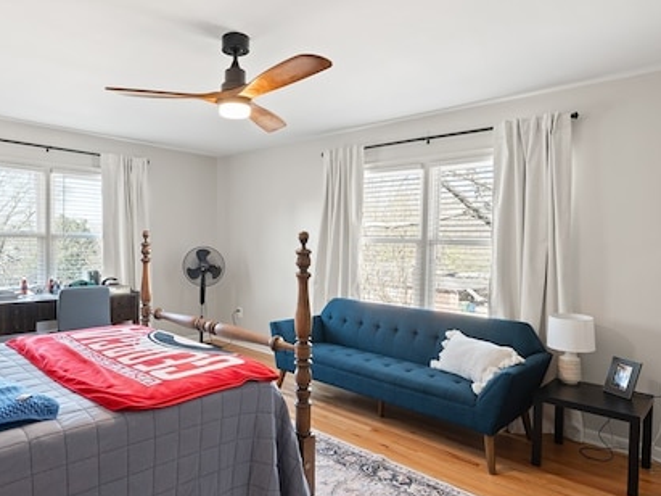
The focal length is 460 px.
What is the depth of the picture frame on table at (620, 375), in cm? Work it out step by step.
Edge pixels: (628, 358), (617, 396)
True size ≈ 23.3 cm
Apparent size = √((628 − 617)² + (396 − 358)²) = 40 px
Distance from the camera = focal length × true size / apparent size = 460 × 23.3 / 40 = 267.9 cm
